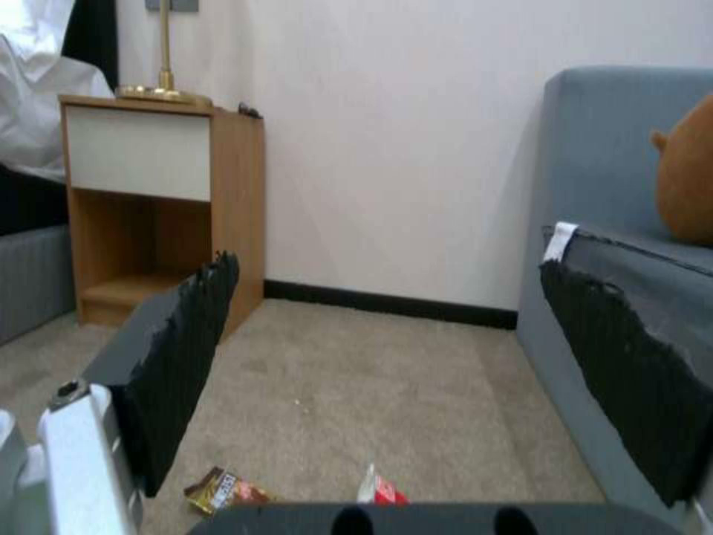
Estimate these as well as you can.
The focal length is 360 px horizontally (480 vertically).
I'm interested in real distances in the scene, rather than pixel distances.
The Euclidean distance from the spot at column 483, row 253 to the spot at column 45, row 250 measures 1.214m.
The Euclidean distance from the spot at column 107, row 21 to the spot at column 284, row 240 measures 0.752m.
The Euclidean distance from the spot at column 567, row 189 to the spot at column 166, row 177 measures 0.989m.
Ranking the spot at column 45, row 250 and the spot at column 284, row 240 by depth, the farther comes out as the spot at column 284, row 240.
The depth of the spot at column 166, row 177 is 0.865m.
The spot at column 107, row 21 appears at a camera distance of 1.130m.
